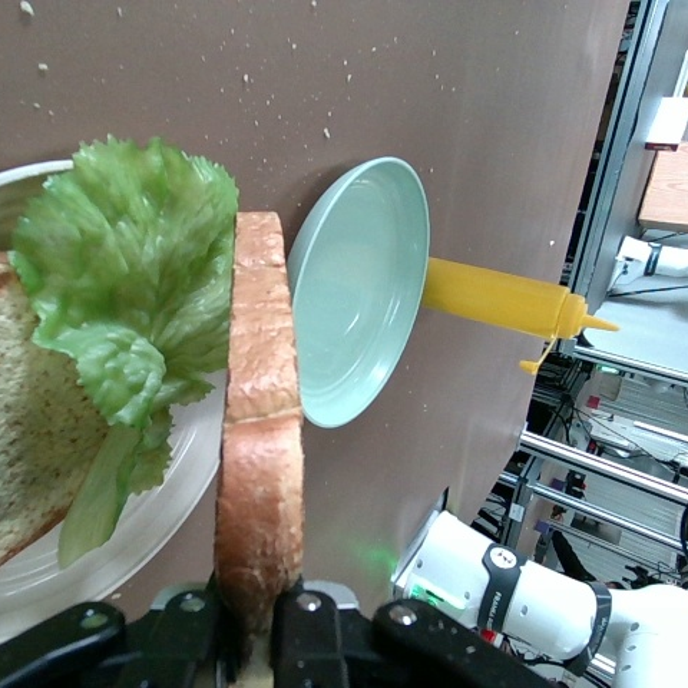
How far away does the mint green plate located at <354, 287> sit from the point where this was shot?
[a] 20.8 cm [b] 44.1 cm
b
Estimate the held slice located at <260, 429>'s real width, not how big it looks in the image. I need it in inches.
0.7 in
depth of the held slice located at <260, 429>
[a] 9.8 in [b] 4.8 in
b
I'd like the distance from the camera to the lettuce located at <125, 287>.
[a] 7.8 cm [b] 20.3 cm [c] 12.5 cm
b
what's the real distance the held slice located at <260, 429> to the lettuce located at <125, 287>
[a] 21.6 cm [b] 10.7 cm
b
